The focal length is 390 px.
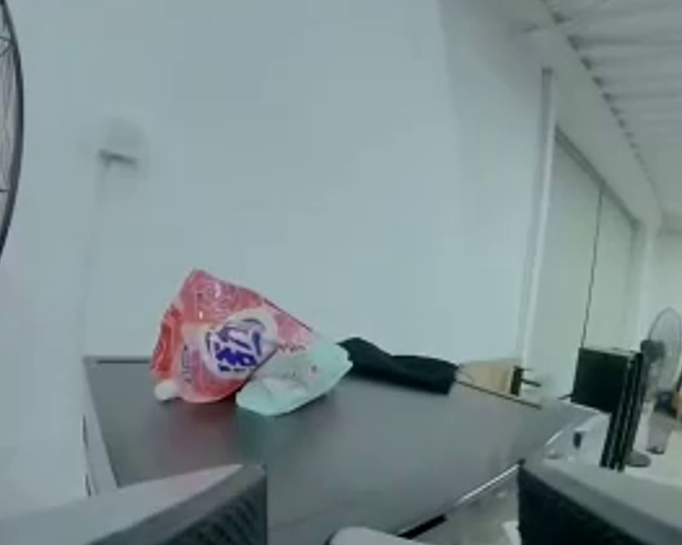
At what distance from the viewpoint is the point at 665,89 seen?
2053mm

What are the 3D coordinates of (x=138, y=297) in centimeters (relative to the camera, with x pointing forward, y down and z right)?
(86.8, 5.7, -46.8)

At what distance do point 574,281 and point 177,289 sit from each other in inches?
123.51

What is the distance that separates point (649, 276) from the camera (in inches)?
156.63

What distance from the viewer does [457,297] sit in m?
1.641

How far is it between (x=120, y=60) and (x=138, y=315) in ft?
1.888

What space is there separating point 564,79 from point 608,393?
211.7 cm

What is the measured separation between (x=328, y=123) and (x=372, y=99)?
20.8cm

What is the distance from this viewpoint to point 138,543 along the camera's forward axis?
0.066 m

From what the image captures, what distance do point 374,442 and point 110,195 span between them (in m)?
0.759

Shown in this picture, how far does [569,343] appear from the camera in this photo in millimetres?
3021

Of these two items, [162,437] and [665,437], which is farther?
[665,437]

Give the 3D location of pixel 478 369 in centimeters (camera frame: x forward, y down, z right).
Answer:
(170.0, 45.7, 62.9)

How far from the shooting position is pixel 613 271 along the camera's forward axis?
372.7cm

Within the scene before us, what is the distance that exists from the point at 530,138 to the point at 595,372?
1572 millimetres

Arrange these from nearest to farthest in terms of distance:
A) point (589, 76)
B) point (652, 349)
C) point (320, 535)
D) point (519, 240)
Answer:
point (320, 535)
point (519, 240)
point (589, 76)
point (652, 349)

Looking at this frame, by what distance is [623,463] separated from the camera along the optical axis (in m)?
2.102

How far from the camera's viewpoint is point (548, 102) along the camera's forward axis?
79.88 inches

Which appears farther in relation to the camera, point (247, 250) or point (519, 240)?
point (519, 240)

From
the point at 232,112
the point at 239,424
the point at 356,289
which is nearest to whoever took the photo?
the point at 239,424

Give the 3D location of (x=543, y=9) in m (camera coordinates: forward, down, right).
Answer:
(1.767, -1.512, 1.104)

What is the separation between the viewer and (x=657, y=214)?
3909mm
